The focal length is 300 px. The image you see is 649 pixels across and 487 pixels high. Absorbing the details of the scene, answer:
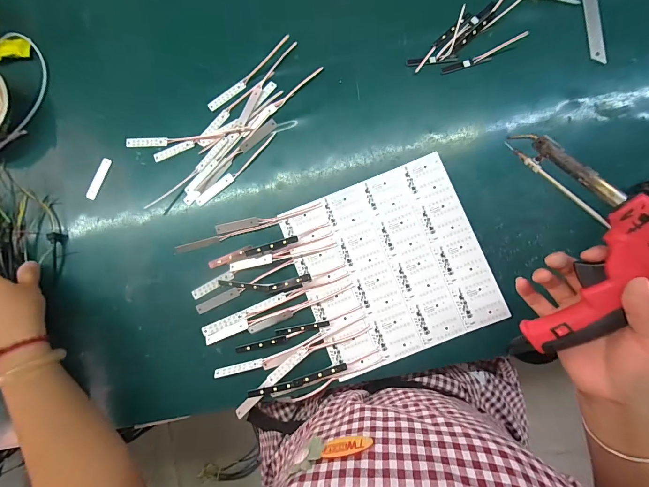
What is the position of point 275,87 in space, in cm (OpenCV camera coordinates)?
(-6.9, -21.5, 42.1)

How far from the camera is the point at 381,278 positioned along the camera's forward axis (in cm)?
39.3

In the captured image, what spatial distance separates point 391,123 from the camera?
1.348 feet

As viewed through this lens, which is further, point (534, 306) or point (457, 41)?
point (457, 41)

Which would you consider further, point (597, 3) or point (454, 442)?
point (597, 3)

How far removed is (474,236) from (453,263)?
0.044 m

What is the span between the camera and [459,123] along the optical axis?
409mm

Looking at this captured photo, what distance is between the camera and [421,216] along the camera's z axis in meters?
0.396

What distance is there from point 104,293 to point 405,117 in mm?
469

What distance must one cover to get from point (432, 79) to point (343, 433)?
430mm

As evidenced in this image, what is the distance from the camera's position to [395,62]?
416mm

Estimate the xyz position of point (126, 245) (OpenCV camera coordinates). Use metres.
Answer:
(-0.267, 0.003, 0.410)

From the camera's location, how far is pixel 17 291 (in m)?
0.356

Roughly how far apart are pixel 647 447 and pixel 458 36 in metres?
0.480

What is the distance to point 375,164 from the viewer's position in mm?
406

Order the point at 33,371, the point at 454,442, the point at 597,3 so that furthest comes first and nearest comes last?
the point at 597,3
the point at 33,371
the point at 454,442

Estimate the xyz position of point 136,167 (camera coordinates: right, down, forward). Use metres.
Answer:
(-0.263, -0.107, 0.425)

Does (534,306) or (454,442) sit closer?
(454,442)

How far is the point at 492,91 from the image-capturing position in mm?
409

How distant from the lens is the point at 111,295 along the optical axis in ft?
1.334

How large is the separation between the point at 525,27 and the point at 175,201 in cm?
51.5

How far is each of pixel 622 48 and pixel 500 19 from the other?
0.527 feet

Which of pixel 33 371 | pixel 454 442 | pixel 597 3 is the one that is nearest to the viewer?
pixel 454 442
